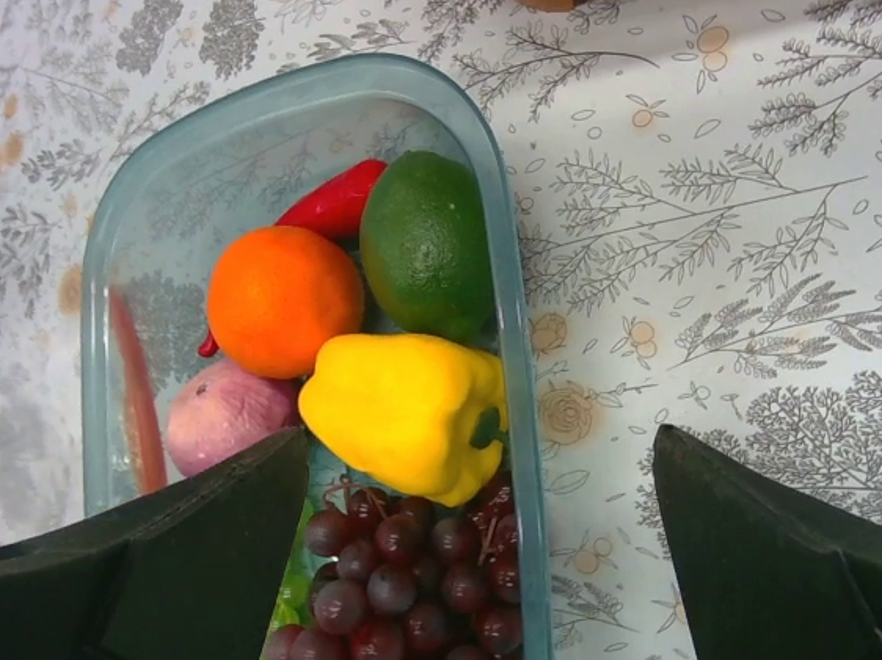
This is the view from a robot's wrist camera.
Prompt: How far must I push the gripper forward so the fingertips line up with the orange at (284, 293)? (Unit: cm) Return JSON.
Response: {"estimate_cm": 12.0}

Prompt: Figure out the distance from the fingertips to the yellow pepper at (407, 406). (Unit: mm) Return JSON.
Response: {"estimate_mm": 97}

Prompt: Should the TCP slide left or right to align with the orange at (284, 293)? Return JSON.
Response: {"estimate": "left"}

